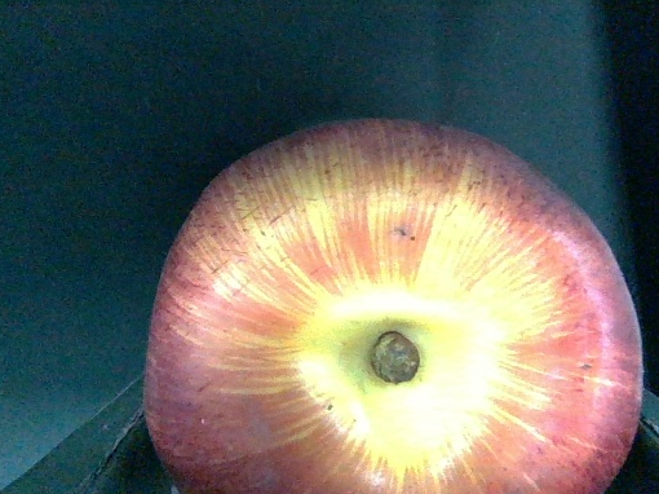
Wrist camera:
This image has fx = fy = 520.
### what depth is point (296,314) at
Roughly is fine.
65 mm

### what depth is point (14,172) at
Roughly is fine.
279 mm

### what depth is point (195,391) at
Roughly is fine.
65 mm

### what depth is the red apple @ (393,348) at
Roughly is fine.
67 mm

